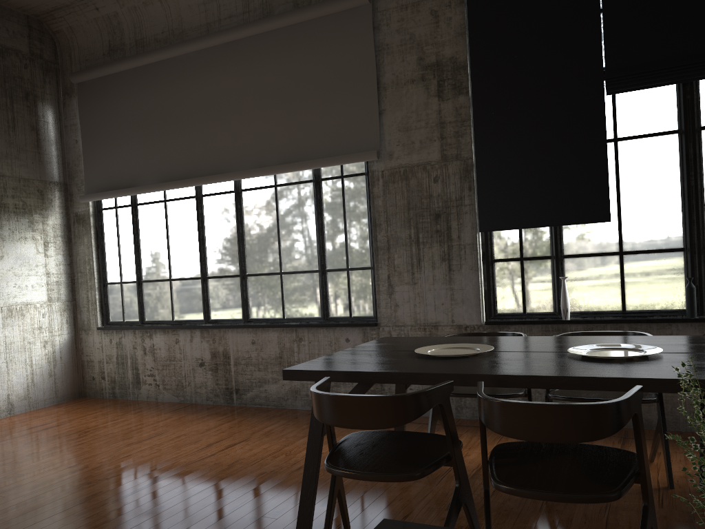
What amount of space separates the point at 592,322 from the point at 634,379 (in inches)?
110

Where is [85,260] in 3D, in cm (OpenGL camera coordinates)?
(-375, 34, -856)

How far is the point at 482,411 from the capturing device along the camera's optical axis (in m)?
2.79

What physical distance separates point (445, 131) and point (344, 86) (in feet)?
4.13

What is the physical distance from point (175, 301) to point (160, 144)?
2.03 m

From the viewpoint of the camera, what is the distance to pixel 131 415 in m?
7.36

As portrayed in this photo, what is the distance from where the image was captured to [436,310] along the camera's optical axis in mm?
6313

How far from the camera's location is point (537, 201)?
5.83m

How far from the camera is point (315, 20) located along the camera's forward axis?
22.0ft

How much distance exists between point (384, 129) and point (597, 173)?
2193 mm

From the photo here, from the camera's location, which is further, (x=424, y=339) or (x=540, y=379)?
(x=424, y=339)

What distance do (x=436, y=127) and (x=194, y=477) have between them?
403 centimetres

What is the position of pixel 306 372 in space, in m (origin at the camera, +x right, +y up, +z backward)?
(-0.28, -0.54, -3.74)

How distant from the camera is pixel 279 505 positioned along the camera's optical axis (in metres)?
4.21

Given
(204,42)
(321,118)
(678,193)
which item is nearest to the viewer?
(678,193)

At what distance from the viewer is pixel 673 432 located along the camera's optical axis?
5.34 metres

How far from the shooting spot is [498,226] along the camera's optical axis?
6.01m

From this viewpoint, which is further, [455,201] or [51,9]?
[51,9]

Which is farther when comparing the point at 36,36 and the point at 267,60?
the point at 36,36

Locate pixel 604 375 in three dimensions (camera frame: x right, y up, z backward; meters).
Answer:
(1.25, -0.45, -3.02)

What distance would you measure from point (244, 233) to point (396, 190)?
2086 mm

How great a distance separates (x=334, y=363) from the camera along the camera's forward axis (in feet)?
12.9

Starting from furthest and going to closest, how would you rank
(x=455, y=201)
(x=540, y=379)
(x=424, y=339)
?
(x=455, y=201)
(x=424, y=339)
(x=540, y=379)
